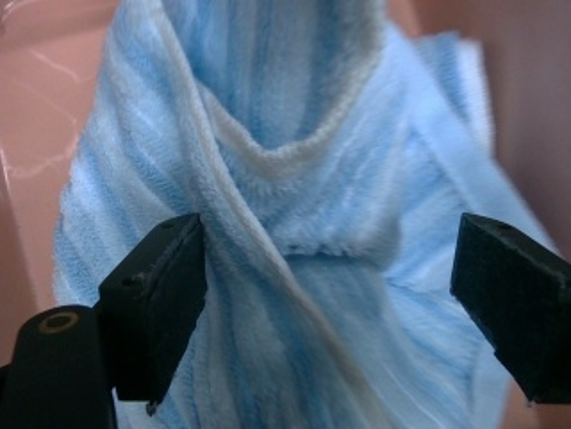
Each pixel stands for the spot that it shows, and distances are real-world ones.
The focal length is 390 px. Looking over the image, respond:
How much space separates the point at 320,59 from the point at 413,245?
0.211 ft

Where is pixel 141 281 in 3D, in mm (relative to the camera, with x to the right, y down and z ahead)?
(-25, 12, 69)

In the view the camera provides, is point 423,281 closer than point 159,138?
No

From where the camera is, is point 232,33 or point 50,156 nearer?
point 232,33

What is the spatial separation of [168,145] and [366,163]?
6.0 centimetres

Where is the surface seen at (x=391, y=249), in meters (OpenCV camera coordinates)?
(0.033, 0.011, 0.120)

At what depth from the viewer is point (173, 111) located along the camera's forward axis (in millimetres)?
98

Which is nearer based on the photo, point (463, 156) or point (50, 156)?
point (463, 156)

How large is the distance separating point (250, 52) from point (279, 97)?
0.045 feet

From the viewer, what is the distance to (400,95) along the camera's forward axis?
0.425 ft

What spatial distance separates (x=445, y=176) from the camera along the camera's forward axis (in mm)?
129

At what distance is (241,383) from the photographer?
10.0 cm

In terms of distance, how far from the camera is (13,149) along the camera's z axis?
0.157 m

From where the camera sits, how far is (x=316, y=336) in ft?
0.314

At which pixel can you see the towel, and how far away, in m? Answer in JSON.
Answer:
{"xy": [302, 206], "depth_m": 0.106}

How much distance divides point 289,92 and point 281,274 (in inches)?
1.91

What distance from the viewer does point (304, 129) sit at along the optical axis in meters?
0.104

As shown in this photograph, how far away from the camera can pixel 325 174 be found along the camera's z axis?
10.6 centimetres
